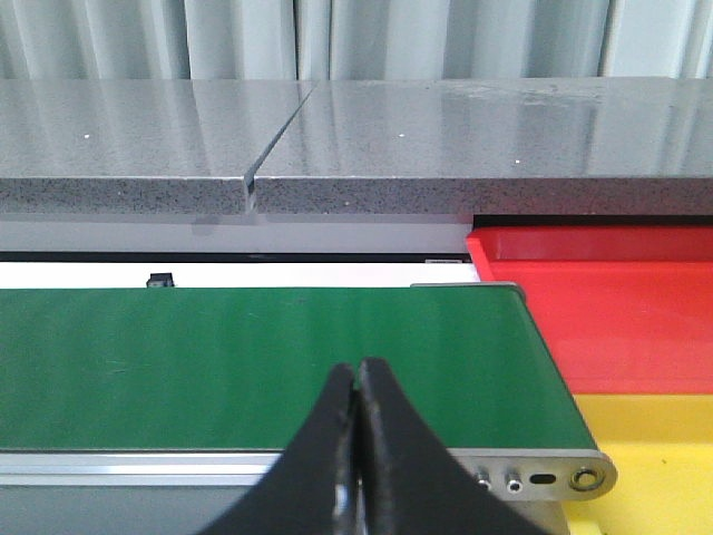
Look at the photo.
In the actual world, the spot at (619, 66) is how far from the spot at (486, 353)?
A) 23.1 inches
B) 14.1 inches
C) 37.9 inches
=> C
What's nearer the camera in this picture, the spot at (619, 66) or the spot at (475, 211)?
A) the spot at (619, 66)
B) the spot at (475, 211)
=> B
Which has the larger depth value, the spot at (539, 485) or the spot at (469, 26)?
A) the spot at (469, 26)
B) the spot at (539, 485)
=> A
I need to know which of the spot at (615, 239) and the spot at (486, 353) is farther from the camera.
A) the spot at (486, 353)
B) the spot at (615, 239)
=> B
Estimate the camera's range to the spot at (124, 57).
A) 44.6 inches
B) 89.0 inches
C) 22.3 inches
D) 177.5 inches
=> A
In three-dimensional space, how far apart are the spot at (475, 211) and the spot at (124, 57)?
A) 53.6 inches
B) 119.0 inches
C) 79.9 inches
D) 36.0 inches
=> D
